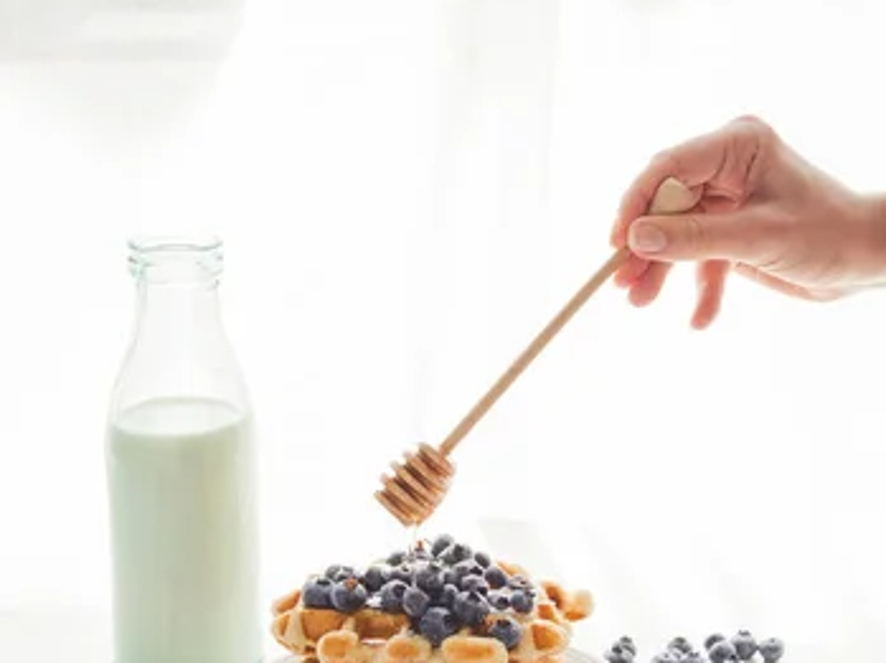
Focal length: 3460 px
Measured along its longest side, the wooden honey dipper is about 21 centimetres.
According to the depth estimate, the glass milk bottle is 175 centimetres from the camera.
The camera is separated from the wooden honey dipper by 165 centimetres.
